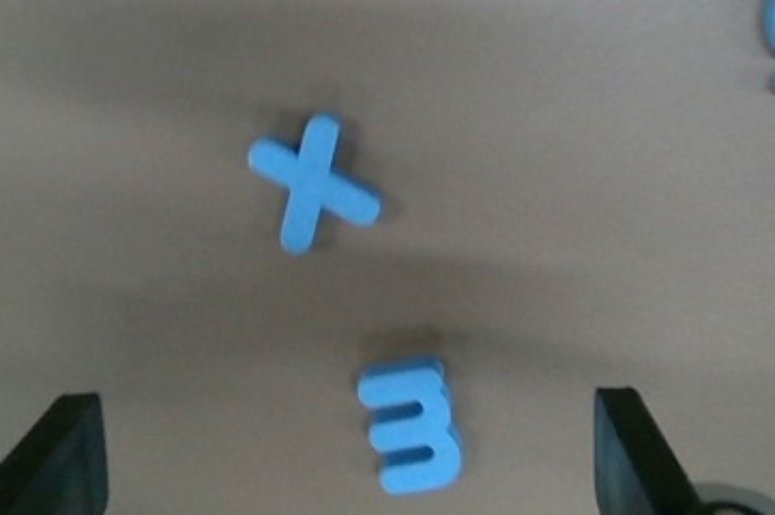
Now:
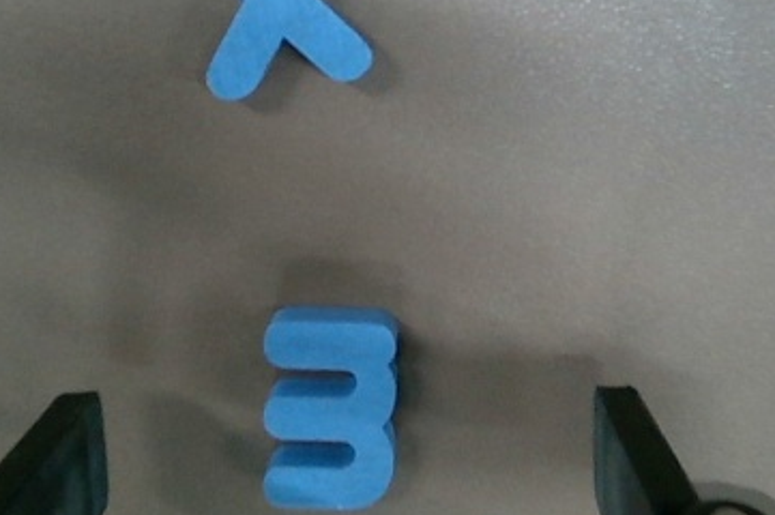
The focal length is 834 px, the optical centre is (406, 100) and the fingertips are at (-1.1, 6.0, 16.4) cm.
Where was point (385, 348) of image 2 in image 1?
[436, 383]
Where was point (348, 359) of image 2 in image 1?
[414, 393]
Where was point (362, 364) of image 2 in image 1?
[424, 395]
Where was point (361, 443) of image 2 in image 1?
[436, 444]
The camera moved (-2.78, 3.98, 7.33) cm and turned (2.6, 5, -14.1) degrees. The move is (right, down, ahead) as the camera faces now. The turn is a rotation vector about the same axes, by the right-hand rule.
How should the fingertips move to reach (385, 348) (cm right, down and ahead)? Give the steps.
Match in image 1: (436, 383)
Lens distortion: small
Without the rotation = (436, 383) rotated by (-2.6, -5, 14.1) degrees = (288, 417)
Disparity in x = 288 - 385 = -97 px
Pixels from centre = 288 - 406 = -118 px
Depth = (focal length * move right - pixels from centre * move ahead) / disparity = (834 * (-2.78) - (-118) * 7.33) / (-97) = (-2318.52 - (-864.94)) / (-97) = -1453.58 / (-97) = 15.0 cm
Right of the camera = (x - centre x) * depth / focal length = (385 - 406) * 15.0 / 834 = -0.4 cm
Down from the camera = (y - centre y) * depth / focal length = (348 - 100) * 15.0 / 834 = 4.5 cm
From the fingertips = (right, down, depth) - fingertips = (-0.4, 4.5, 15.0) - (-1.1, 6.0, 16.4) = (0.7, -1.5, -1.4) cm
Would closing now pinch that exact spot? maybe
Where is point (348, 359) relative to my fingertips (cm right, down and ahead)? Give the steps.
Match in image 1: (414, 393)
Lens distortion: small
Without the rotation = (414, 393) rotated by (-2.6, -5, 14.1) degrees = (263, 422)
Disparity in x = 263 - 348 = -85 px
Pixels from centre = 263 - 406 = -143 px
Depth = (focal length * move right - pixels from centre * move ahead) / disparity = (834 * (-2.78) - (-143) * 7.33) / (-85) = (-2318.52 - (-1048.19)) / (-85) = -1270.33 / (-85) = 14.9 cm
Right of the camera = (x - centre x) * depth / focal length = (348 - 406) * 14.9 / 834 = -1.0 cm
Down from the camera = (y - centre y) * depth / focal length = (359 - 100) * 14.9 / 834 = 4.6 cm
From the fingertips = (right, down, depth) - fingertips = (-1.0, 4.6, 14.9) - (-1.1, 6.0, 16.4) = (0.1, -1.4, -1.5) cm
Would closing now pinch that exact spot? maybe
